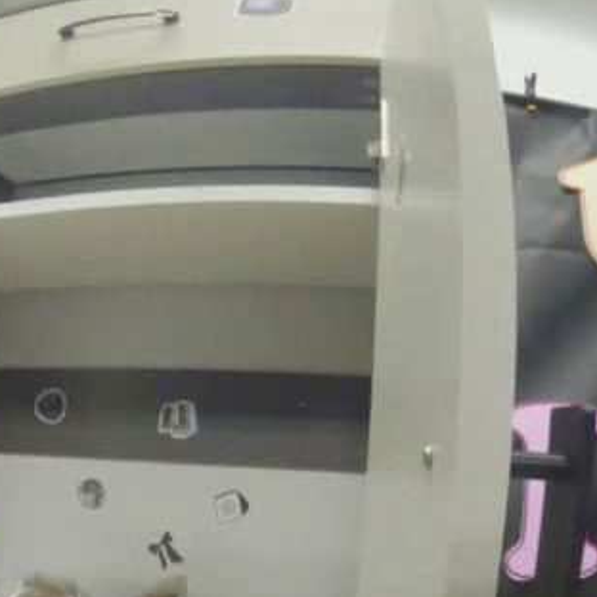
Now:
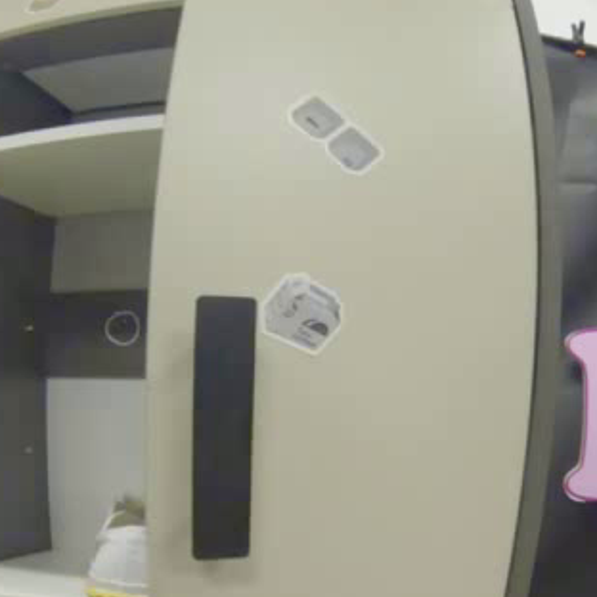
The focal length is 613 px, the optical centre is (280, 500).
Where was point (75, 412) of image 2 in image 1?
[5, 486]
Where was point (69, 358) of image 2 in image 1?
[1, 434]
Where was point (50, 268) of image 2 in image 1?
out of view
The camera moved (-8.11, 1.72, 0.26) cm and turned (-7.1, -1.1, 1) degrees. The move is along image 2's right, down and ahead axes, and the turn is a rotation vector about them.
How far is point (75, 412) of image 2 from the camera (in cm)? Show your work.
In image 1: (5, 486)
Lens distortion: too large to triangulate
Depth by eye ~ 72.2 cm
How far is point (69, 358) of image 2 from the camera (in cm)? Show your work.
In image 1: (1, 434)
Lens distortion: too large to triangulate
Depth by eye ~ 70.5 cm
